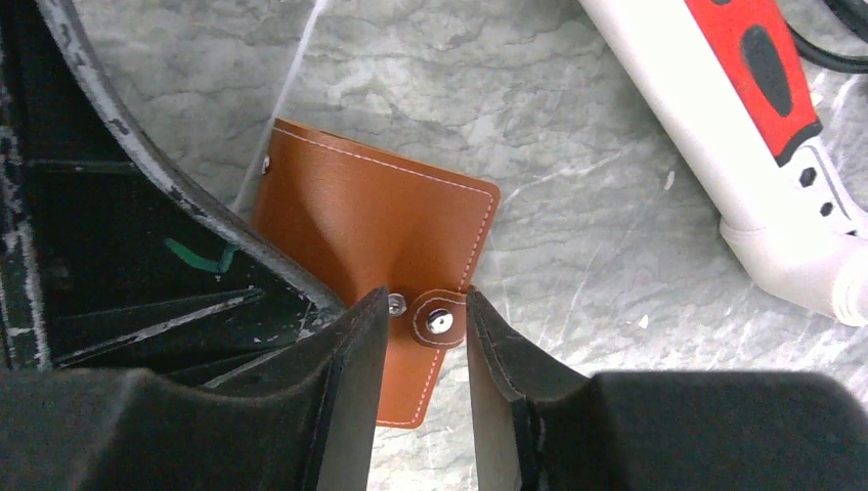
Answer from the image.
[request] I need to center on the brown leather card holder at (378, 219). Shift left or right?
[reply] Left.
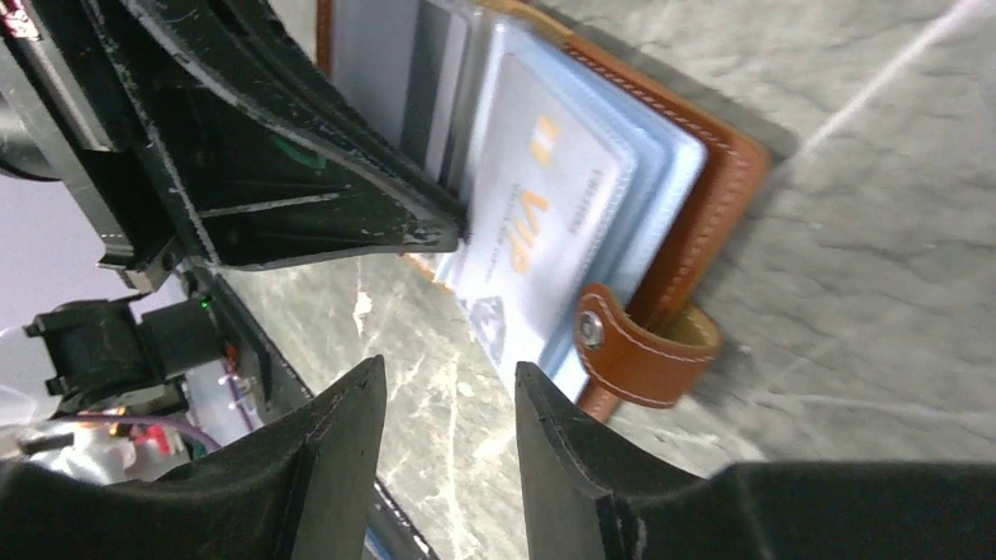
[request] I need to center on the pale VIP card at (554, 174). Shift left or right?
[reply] Right.
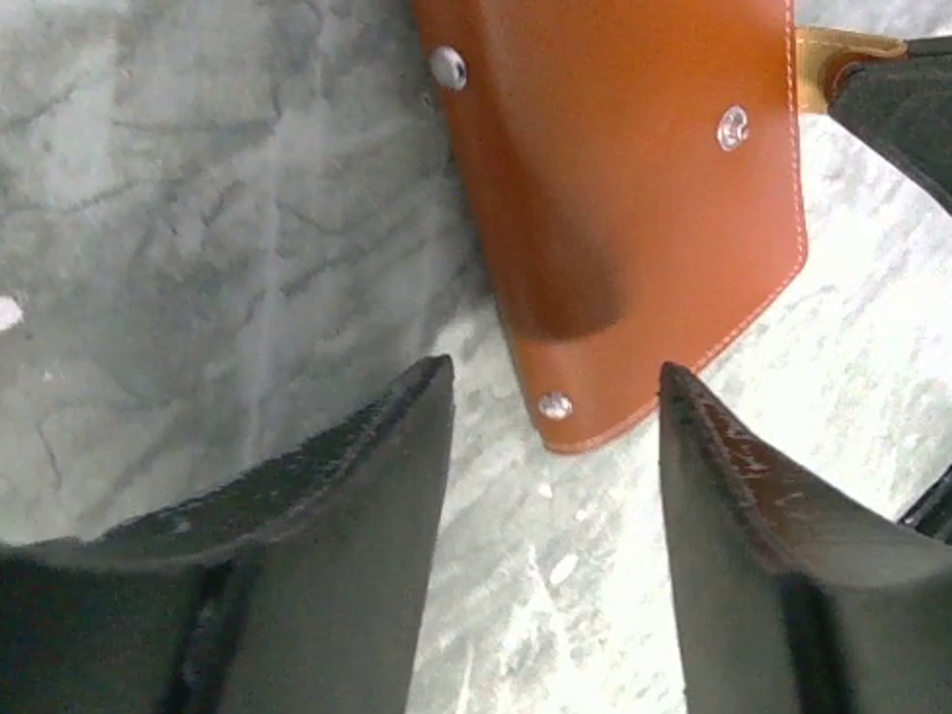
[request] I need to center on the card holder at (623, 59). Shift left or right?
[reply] Right.
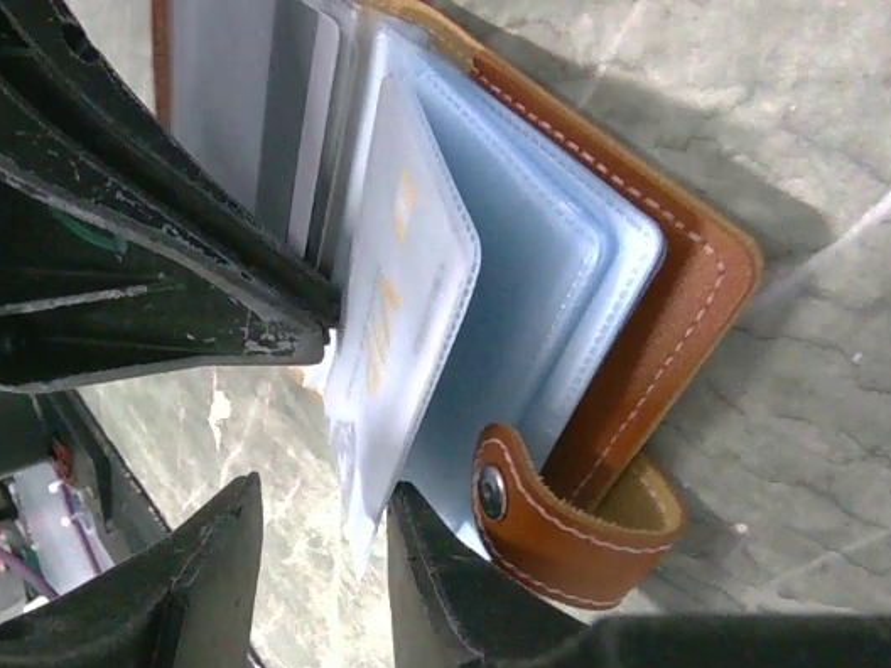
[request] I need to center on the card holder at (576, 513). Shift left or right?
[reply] Right.
